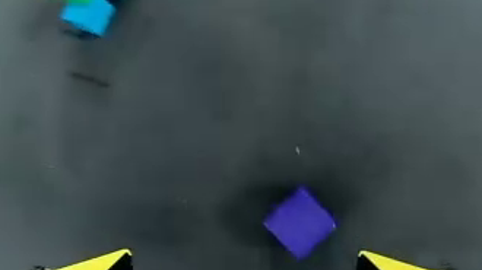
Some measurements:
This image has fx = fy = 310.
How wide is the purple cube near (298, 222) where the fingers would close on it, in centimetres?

Best guess: 3.1 centimetres.

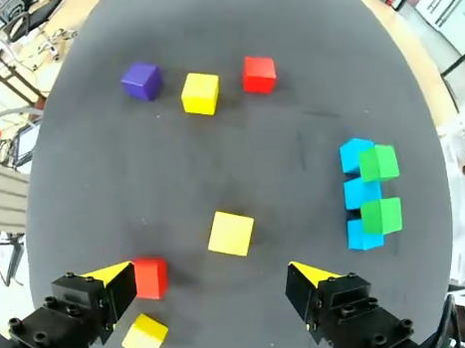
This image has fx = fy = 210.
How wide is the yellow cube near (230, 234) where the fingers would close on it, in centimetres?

Best guess: 3.0 centimetres.

